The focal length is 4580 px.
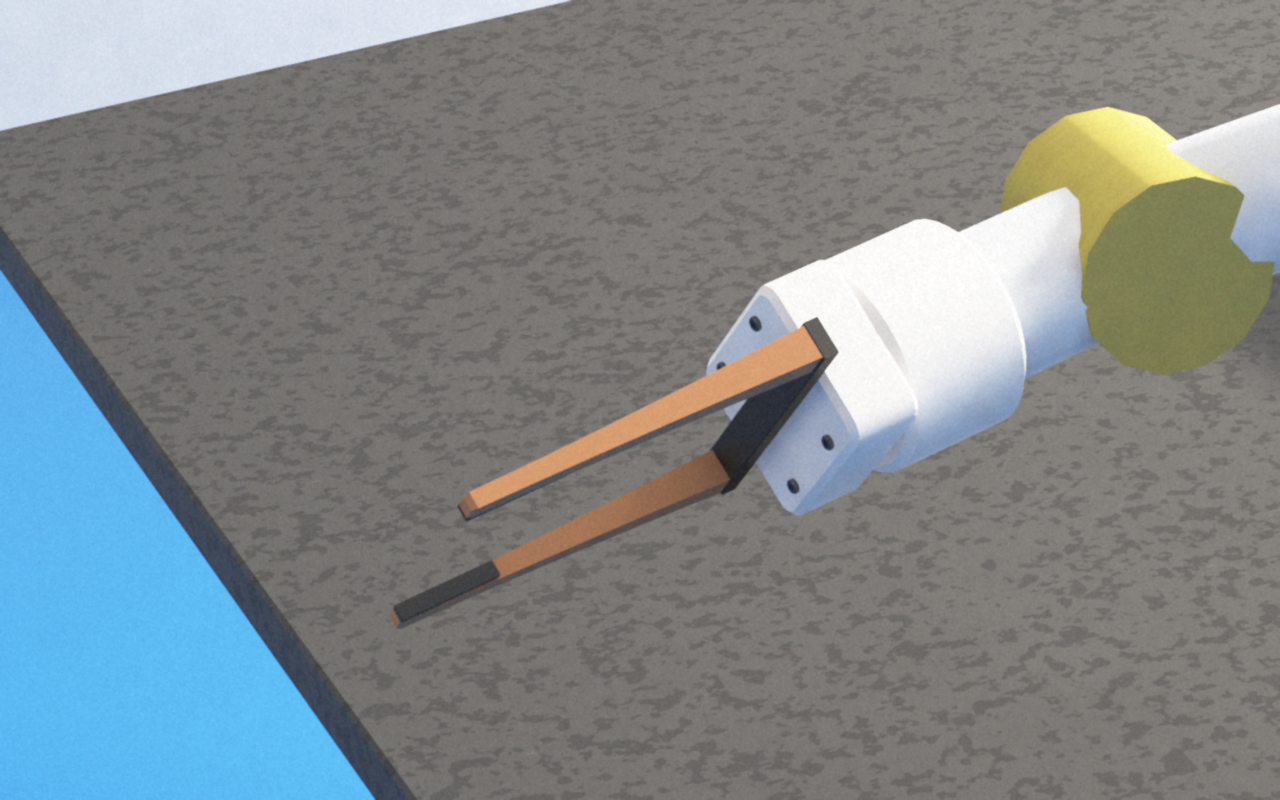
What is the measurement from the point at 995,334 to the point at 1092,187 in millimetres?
69

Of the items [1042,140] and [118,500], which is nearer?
[1042,140]

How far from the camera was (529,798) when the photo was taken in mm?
1604

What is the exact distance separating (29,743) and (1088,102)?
1.687 metres

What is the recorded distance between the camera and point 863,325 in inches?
54.79

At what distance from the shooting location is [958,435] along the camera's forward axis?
1.420m

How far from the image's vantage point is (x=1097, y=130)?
1.475m

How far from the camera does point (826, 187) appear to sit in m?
2.105

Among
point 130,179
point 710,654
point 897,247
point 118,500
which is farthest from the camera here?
point 118,500

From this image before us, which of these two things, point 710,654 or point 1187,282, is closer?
point 1187,282

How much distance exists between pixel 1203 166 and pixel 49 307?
2.580 ft

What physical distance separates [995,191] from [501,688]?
490mm

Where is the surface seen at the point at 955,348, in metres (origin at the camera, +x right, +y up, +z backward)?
(0.097, 0.016, -1.401)

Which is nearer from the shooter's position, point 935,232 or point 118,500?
point 935,232

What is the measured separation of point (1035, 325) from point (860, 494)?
38.1 cm

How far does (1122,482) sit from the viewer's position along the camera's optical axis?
1783 mm

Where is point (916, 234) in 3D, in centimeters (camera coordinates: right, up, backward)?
(8.6, 5.1, -142.2)

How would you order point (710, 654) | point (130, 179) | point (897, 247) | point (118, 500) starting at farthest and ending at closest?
point (118, 500) > point (130, 179) > point (710, 654) > point (897, 247)

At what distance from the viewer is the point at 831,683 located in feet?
5.438

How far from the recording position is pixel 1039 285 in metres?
1.426

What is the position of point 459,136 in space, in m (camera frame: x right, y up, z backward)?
(-0.088, 0.128, -2.221)

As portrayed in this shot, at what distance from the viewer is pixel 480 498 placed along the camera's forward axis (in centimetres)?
131.5

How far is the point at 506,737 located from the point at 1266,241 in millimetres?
363
